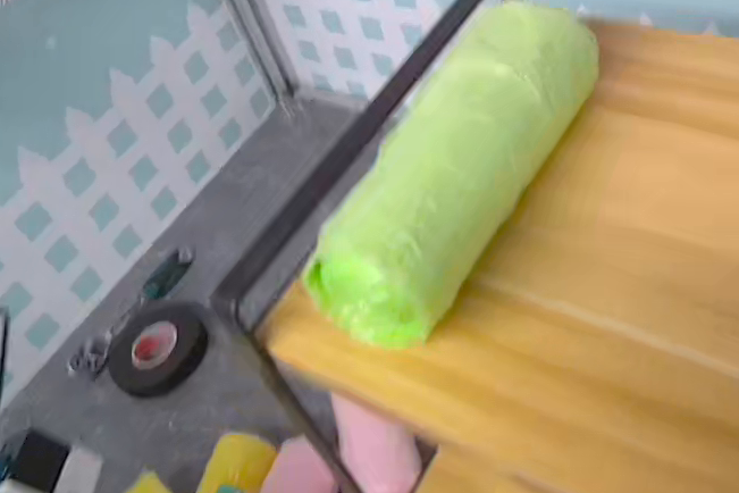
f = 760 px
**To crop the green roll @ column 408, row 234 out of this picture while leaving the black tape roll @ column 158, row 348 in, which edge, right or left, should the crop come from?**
Right

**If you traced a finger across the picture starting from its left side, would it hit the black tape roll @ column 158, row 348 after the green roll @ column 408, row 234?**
No

